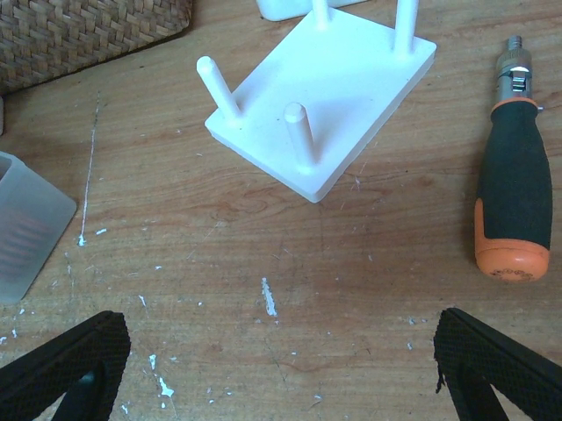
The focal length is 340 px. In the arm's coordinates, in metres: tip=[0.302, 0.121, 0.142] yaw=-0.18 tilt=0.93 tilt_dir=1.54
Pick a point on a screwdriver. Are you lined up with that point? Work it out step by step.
Screwdriver: at (514, 195)
Going straight down, the gripper lands at: (328, 351)
Gap right in the image: about 0.111 m
Gap up in the image: about 0.077 m
Image right, in the arm's axes = (cos(yaw), sin(yaw)) = (cos(-0.18), sin(-0.18)) = (0.984, -0.179)
Image up, in the arm's axes = (-sin(yaw), cos(yaw)) = (0.179, 0.984)
Move = gap right * image right + gap up * image up = 0.111 * (0.984, -0.179) + 0.077 * (0.179, 0.984) = (0.123, 0.056) m
Goal = tip + move = (0.302, 0.121) + (0.123, 0.056) = (0.425, 0.177) m
Length of the move = sqrt(0.123^2 + 0.056^2) = 0.135 m
Lined up (within 0.02 m)? 0.135 >= 0.02, so no
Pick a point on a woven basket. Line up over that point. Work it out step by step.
Woven basket: at (51, 39)
Going straight down, the gripper lands at: (328, 351)
Gap right in the image: about -0.249 m
Gap up in the image: about 0.285 m
Image right, in the arm's axes = (cos(yaw), sin(yaw)) = (cos(-0.18), sin(-0.18)) = (0.984, -0.179)
Image up, in the arm's axes = (-sin(yaw), cos(yaw)) = (0.179, 0.984)
Move = gap right * image right + gap up * image up = -0.249 * (0.984, -0.179) + 0.285 * (0.179, 0.984) = (-0.194, 0.325) m
Goal = tip + move = (0.302, 0.121) + (-0.194, 0.325) = (0.108, 0.446) m
Length of the move = sqrt((-0.194)^2 + 0.325^2) = 0.378 m
Lined up already (within 0.02 m)? 0.378 >= 0.02, so no
